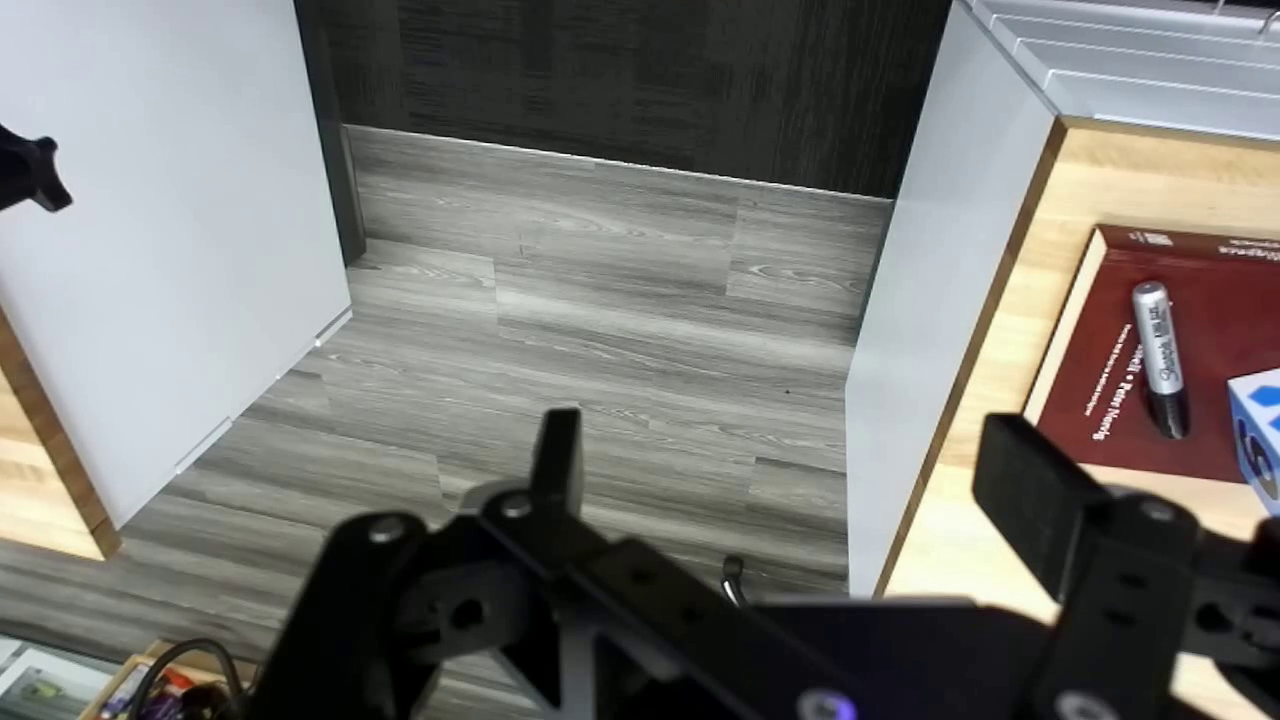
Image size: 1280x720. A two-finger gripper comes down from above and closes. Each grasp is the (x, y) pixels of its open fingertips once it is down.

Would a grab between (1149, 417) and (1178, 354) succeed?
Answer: No

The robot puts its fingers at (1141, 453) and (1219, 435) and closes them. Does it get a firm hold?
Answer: No

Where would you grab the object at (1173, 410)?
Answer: [[1126, 365], [1190, 351]]

